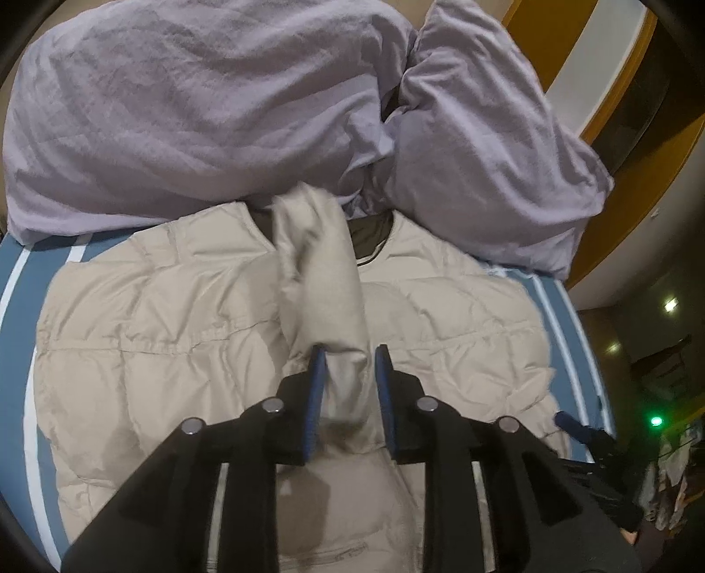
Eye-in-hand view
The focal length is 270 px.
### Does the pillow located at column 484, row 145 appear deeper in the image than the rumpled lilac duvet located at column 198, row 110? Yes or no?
yes

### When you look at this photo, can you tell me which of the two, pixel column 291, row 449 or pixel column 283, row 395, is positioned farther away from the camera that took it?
Of pixel column 291, row 449 and pixel column 283, row 395, the more remote from the camera is pixel column 283, row 395.

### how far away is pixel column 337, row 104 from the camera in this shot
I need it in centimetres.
Pixel column 337, row 104 is at a depth of 25.8 cm.

